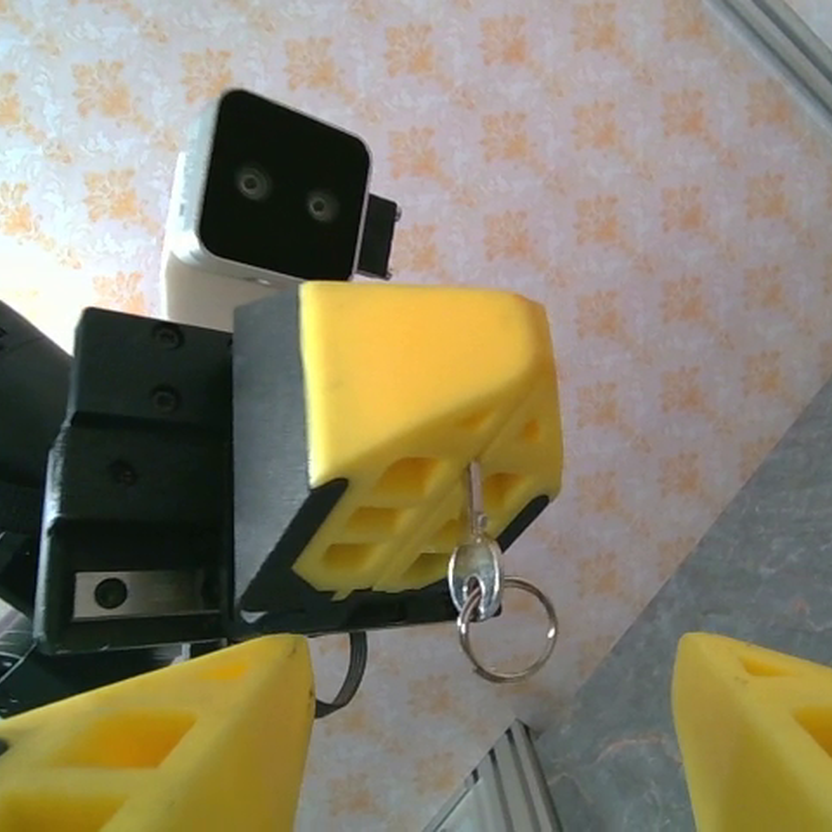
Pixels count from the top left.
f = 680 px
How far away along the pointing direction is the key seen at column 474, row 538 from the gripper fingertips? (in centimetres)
3.3
